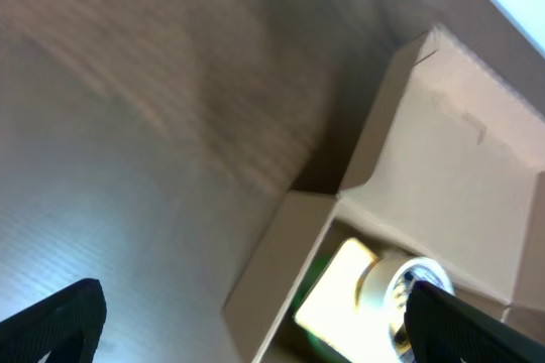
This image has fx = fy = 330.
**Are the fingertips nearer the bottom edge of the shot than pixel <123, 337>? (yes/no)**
No

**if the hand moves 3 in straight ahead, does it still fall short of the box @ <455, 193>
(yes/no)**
Yes

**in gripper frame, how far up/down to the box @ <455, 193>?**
2.0 in down

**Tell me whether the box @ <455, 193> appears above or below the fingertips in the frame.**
Above

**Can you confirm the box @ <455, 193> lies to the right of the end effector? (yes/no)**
Yes

